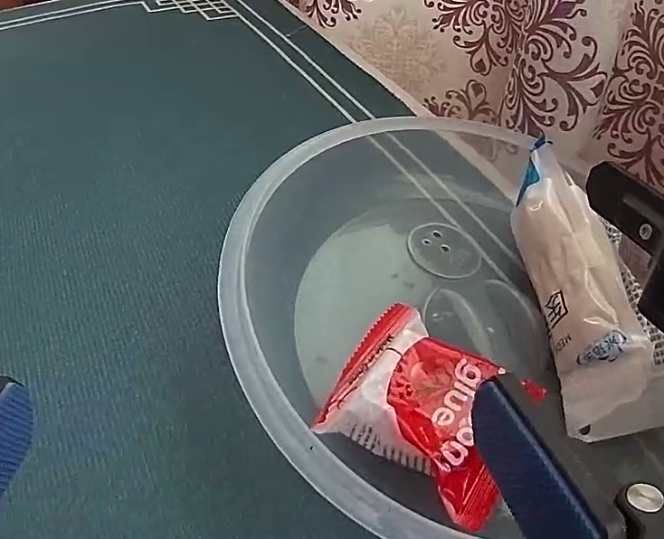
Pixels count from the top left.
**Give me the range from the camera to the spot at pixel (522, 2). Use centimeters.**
37.6 centimeters

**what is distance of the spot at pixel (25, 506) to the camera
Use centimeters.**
15.2 centimeters

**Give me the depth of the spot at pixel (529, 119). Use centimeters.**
29.1 centimeters

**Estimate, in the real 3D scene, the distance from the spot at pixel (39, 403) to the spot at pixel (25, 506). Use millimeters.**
41 millimeters

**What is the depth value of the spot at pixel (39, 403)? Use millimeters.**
178 millimeters

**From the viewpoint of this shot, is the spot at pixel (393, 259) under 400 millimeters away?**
Yes

